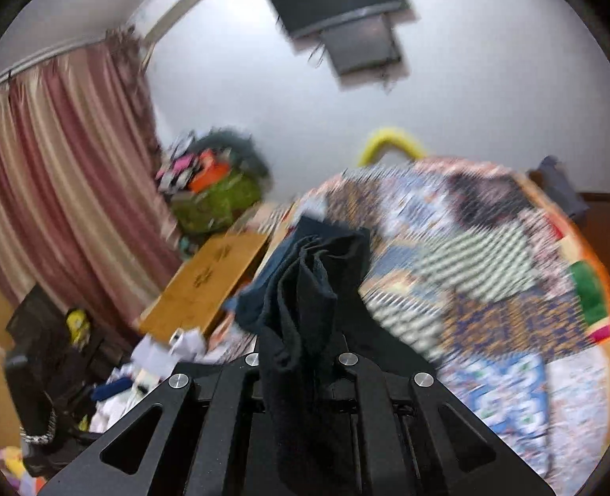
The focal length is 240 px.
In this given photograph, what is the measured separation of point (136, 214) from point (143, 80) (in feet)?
4.067

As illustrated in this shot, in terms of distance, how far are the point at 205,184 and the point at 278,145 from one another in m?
0.572

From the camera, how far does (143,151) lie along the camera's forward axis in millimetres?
1541

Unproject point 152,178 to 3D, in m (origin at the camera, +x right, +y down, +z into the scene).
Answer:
(-1.206, -0.564, 1.621)

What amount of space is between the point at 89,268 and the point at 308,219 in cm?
148.7

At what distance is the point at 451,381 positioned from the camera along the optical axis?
0.237 m

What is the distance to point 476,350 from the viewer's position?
0.906 feet

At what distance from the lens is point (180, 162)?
5.016 ft

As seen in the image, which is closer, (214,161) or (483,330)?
(483,330)

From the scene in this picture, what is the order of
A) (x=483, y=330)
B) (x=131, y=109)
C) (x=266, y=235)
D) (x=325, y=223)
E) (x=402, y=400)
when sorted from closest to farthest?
(x=402, y=400)
(x=483, y=330)
(x=325, y=223)
(x=266, y=235)
(x=131, y=109)

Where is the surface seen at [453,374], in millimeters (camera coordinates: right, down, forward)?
(194, 161, 242)

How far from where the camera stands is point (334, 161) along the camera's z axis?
154.7 centimetres

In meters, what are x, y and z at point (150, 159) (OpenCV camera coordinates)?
(-1.250, -0.732, 1.608)

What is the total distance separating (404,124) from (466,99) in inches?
17.25

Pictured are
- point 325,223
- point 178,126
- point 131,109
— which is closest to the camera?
point 325,223

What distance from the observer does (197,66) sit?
4.365 ft

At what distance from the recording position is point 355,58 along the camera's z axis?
1.006 metres

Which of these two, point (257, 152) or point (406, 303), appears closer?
point (406, 303)

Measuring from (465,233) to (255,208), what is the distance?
0.976m

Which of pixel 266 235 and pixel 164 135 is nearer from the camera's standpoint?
pixel 266 235

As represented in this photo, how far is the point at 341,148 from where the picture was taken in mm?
1471

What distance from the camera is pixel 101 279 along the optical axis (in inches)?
45.51

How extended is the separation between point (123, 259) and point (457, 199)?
5.913 ft
